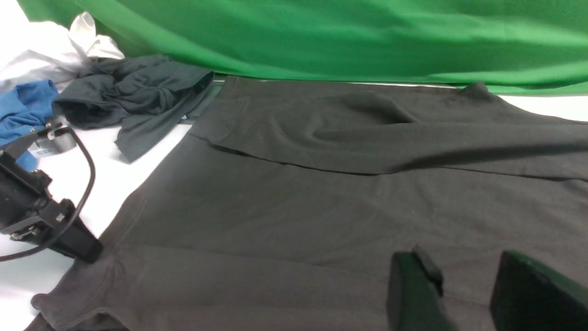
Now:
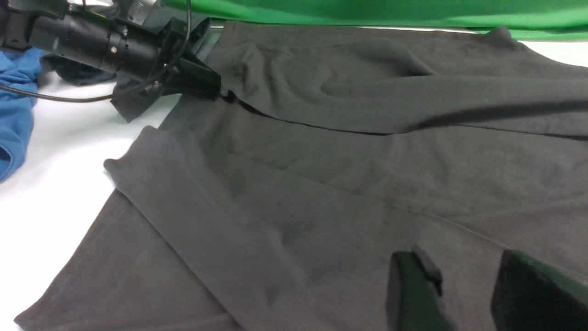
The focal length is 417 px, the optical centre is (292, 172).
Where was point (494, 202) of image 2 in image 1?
[477, 236]
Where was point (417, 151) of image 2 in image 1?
[403, 190]
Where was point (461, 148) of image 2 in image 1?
[445, 187]
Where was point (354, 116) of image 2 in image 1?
[343, 158]
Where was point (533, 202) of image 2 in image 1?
[513, 236]
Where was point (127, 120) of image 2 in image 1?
[130, 160]
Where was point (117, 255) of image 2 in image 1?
[107, 287]
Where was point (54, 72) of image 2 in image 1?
[63, 117]
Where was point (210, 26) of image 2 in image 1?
[213, 80]
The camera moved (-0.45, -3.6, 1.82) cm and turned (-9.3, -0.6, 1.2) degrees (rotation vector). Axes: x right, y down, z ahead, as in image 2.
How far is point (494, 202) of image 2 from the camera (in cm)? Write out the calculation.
In image 1: (477, 236)
Lens distortion: small
Without the rotation = (477, 236) rotated by (9.3, 0.6, -1.2) degrees = (481, 164)
Parallax in y = 164 - 202 = -38 px
Pixels from centre = 164 - 172 = -8 px
Depth = (focal length * move down - pixels from centre * move ahead) / parallax = (417 * (-3.6) - (-8) * 1.82) / (-38) = (-1501.2 - (-14.56)) / (-38) = -1486.64 / (-38) = 39.1 cm
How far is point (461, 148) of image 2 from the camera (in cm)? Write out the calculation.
In image 1: (445, 187)
Lens distortion: small
Without the rotation = (445, 187) rotated by (9.3, 0.6, -1.2) degrees = (451, 116)
Parallax in y = 116 - 148 = -32 px
Pixels from centre = 116 - 172 = -56 px
Depth = (focal length * move down - pixels from centre * move ahead) / parallax = (417 * (-3.6) - (-56) * 1.82) / (-32) = (-1501.2 - (-101.92)) / (-32) = -1399.28 / (-32) = 43.7 cm
